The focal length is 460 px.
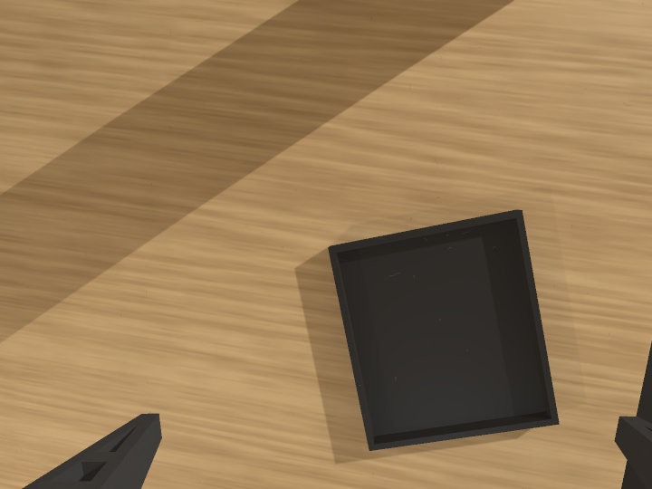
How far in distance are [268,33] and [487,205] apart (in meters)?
0.23

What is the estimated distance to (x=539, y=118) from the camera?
364 mm

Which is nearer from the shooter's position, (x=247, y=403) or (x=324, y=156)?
(x=324, y=156)

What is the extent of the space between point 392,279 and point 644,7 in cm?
28.3

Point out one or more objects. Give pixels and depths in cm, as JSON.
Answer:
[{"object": "tray", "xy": [445, 331], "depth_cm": 38.3}]

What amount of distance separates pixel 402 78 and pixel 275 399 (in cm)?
29.4

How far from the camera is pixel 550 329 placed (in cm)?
37.7

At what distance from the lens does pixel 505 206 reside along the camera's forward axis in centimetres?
37.2

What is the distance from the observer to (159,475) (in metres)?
0.42

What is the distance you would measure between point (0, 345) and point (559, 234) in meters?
0.51

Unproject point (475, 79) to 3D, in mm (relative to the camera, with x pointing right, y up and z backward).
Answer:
(119, 132, -366)

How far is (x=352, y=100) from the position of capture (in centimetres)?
37.7

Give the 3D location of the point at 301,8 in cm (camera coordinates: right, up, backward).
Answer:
(-2.0, 19.3, -37.5)

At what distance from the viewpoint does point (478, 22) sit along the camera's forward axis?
1.189 ft

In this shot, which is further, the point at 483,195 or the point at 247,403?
the point at 247,403

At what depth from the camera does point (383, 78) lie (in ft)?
1.23

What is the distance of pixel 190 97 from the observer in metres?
0.39
